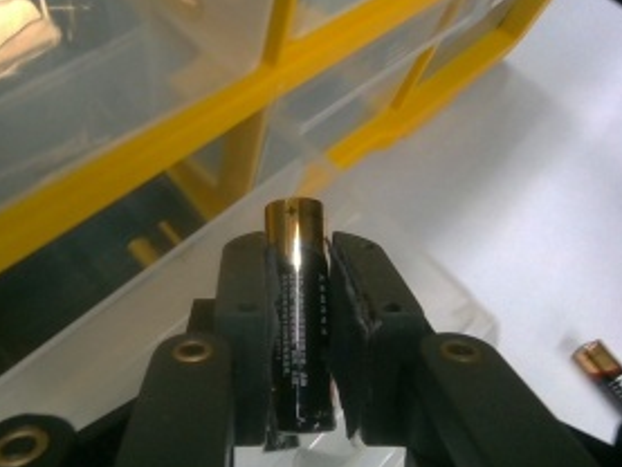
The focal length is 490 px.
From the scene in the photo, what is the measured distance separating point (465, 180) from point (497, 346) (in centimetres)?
10.1

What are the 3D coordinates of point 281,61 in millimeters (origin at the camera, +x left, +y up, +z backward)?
(9, 50, -143)

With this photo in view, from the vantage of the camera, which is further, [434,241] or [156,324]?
[434,241]

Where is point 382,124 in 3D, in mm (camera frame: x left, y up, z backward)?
(-39, 60, -279)

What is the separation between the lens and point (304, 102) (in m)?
0.16

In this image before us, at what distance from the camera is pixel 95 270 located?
0.21 metres

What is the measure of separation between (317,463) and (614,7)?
0.43 metres

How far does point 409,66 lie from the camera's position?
0.25m

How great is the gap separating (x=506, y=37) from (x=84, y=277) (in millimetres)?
305

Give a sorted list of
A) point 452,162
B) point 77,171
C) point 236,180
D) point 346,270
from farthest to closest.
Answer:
point 452,162, point 236,180, point 77,171, point 346,270

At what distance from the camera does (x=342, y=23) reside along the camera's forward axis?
161 mm

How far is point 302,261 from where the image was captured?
87 mm

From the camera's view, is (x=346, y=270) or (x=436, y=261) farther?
(x=436, y=261)

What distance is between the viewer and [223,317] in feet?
0.24

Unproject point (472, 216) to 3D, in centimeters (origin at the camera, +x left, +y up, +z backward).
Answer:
(-9.2, 0.9, -29.3)

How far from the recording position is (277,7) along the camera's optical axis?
12.6 centimetres

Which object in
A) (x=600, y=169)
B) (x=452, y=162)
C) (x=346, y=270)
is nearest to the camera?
(x=346, y=270)

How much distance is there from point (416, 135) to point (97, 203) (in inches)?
9.24

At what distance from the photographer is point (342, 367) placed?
83 millimetres

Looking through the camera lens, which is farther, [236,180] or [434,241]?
[434,241]

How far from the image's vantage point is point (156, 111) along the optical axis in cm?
12.2

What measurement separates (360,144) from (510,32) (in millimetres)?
155

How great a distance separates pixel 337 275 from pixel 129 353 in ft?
0.45
